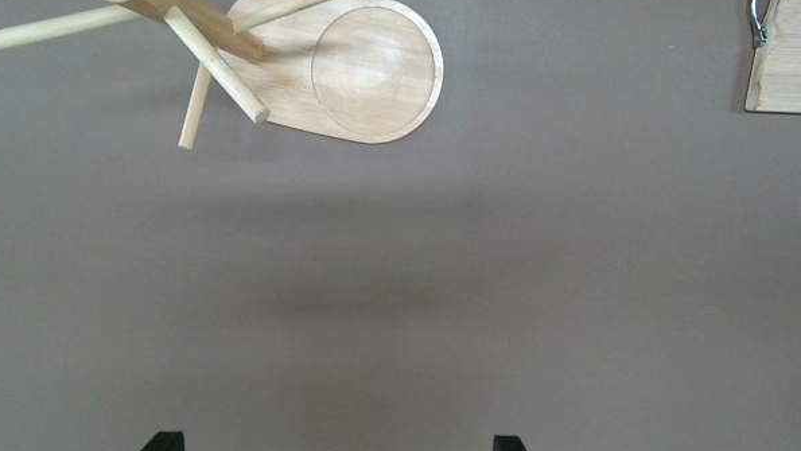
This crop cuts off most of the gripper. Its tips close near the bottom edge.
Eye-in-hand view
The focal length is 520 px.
Input: Before approaching the wooden peg located at (177,20), how far must I move horizontally and vertically to be lined up? In cm, please. Roughly is fine. Answer in a sentence.
Output: Centering the claw on the wooden peg located at (177,20) means moving it 9cm left and 17cm up.
Input: would 8.2cm of forward travel leave the gripper short of the wooden peg located at (177,20)
Yes or no?
Output: Yes.
